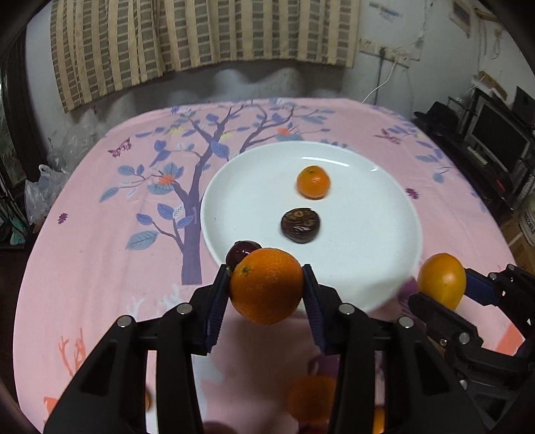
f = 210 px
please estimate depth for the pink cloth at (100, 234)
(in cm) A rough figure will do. 22 centimetres
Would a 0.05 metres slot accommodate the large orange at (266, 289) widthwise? yep
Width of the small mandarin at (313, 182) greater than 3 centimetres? yep
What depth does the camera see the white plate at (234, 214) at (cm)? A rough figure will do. 24 centimetres
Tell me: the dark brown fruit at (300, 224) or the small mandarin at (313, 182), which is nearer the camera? the dark brown fruit
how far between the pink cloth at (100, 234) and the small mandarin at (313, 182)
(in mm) 294 millimetres
